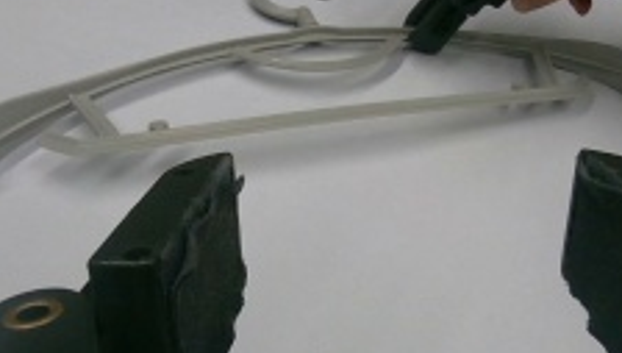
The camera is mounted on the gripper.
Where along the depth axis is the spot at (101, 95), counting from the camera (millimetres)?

It's 378 mm away.

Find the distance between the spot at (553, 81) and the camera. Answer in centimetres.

It's about 42.2 cm away.

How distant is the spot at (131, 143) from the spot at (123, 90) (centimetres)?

Straight line: 6.4 cm.

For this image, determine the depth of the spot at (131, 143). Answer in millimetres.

Roughly 333 mm from the viewpoint.

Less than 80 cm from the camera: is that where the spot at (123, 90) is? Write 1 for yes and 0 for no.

1

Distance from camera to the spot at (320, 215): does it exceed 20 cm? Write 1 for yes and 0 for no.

1

